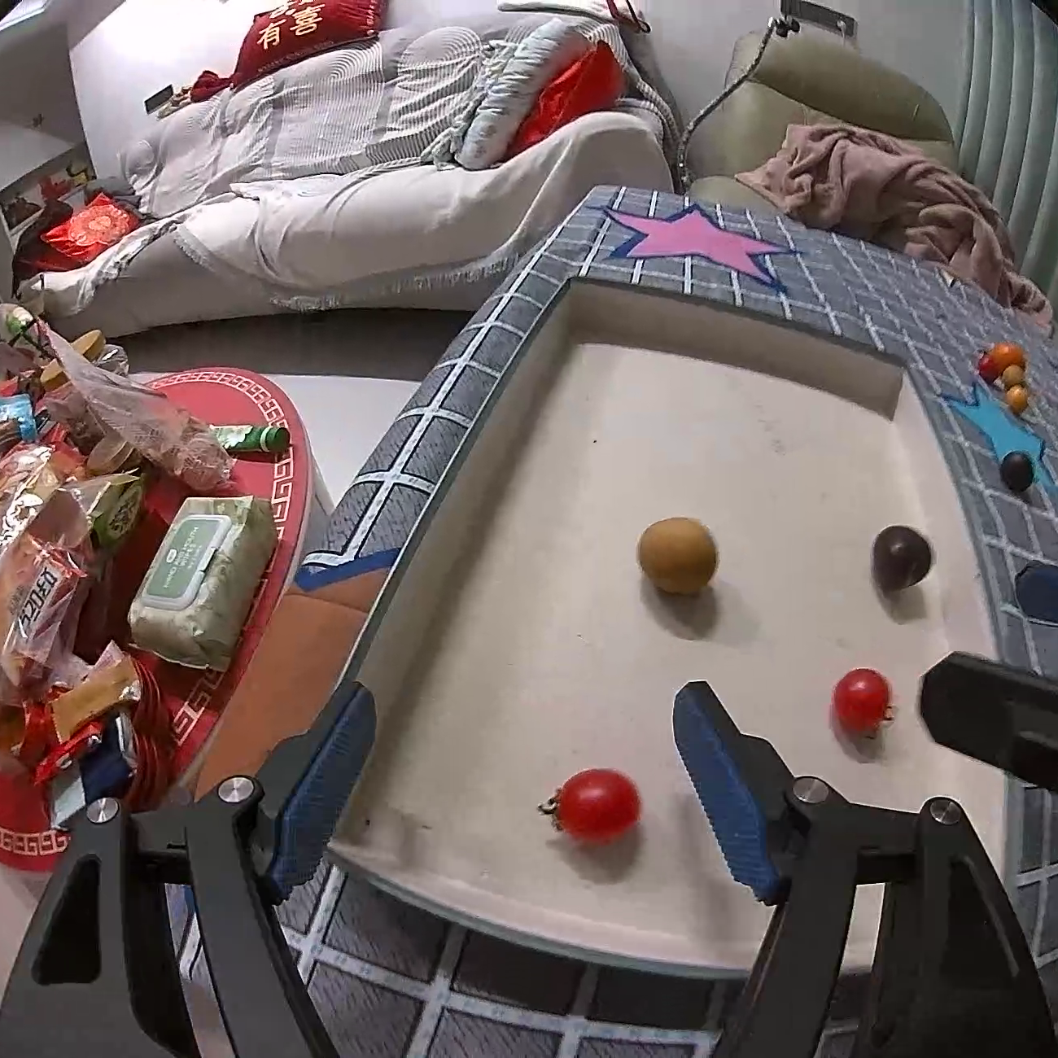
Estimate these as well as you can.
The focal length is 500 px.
width of the brown fruit at x=674, y=553 (meters)?
About 0.026 metres
